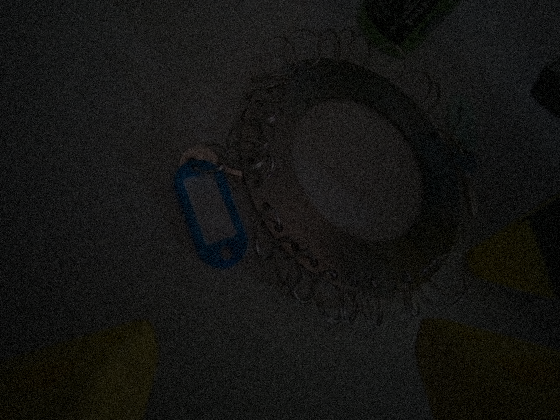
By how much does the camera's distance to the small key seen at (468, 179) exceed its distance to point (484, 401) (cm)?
16.0
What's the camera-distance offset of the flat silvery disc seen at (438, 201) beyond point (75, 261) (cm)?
7.9
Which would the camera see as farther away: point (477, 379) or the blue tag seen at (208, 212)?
blue tag seen at (208, 212)
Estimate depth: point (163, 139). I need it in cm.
15.2
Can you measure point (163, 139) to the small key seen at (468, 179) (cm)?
18.9
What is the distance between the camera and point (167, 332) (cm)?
12.8
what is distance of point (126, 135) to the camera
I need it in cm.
14.6
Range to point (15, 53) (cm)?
13.9
